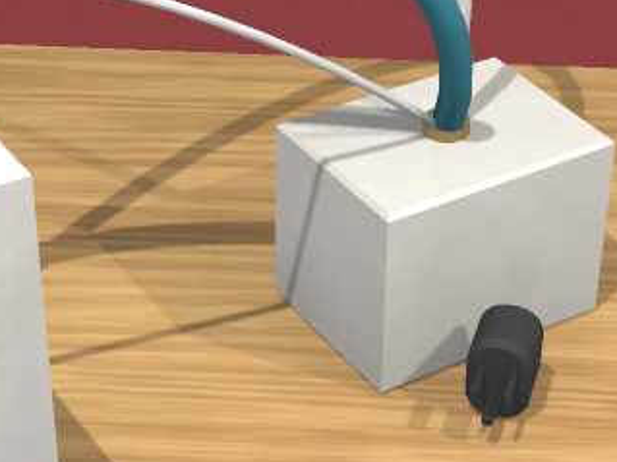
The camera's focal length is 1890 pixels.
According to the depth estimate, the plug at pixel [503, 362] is 27.6 in from the camera.
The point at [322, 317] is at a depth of 29.7 in.
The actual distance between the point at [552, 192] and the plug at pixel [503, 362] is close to 2.8 in.
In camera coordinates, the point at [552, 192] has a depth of 28.5 in.
